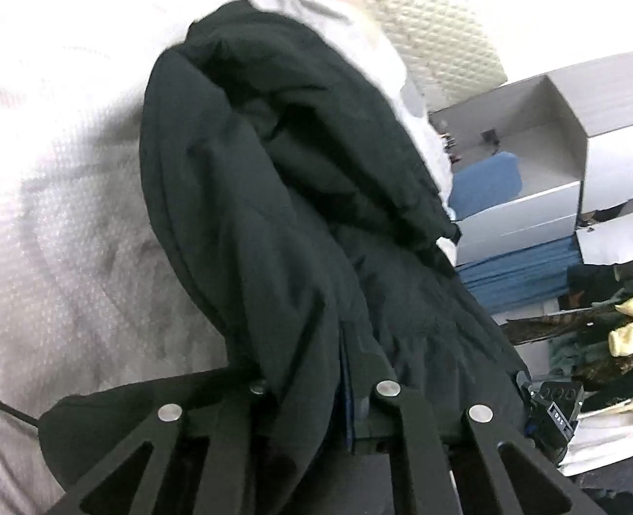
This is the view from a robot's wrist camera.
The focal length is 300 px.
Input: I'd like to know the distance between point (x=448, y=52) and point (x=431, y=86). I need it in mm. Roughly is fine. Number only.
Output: 202
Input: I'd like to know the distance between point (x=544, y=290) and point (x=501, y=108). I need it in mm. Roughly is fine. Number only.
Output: 1217
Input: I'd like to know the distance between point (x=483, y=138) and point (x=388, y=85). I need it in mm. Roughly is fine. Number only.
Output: 1036
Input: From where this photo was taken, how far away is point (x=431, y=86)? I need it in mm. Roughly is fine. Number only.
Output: 1133
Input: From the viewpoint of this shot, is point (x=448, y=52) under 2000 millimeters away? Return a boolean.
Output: true
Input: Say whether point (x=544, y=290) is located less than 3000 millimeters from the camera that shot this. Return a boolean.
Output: true
